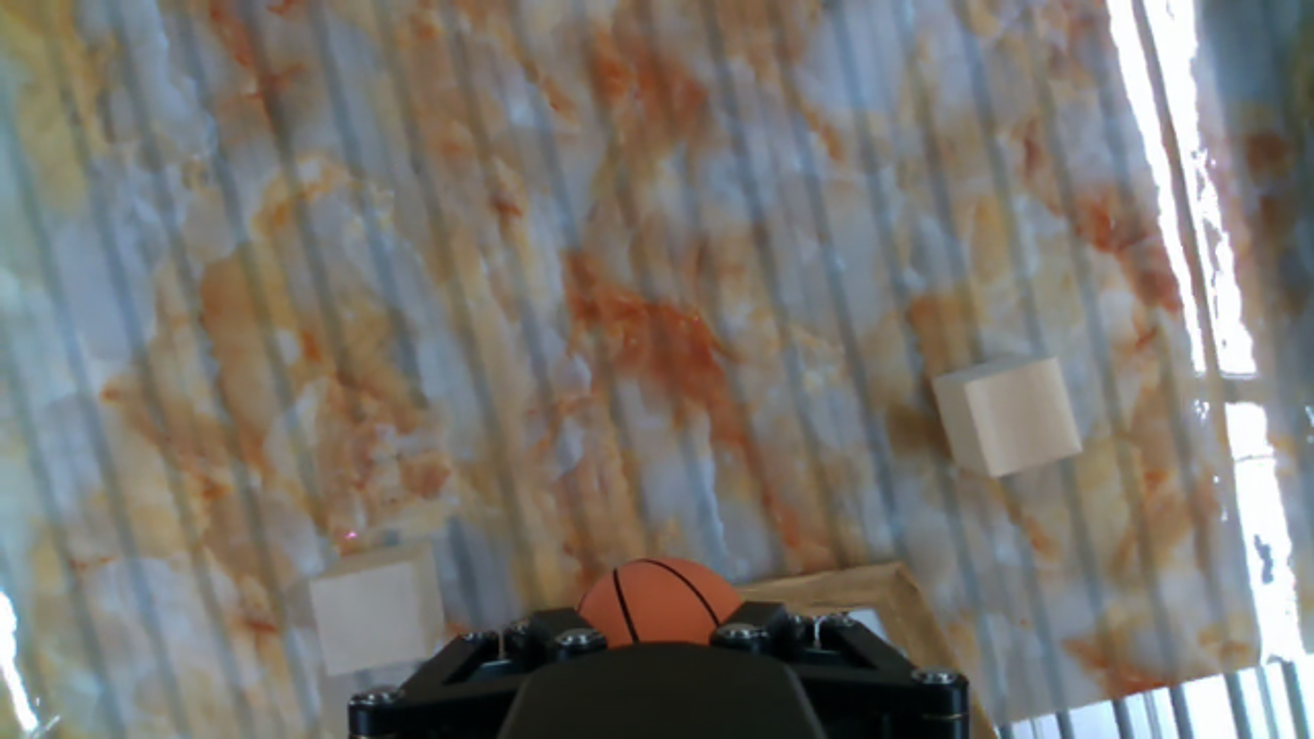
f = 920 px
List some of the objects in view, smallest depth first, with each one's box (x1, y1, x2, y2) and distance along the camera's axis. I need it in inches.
1. white cube: [310, 544, 443, 675]; 21.4 in
2. white cube: [934, 357, 1082, 478]; 21.9 in

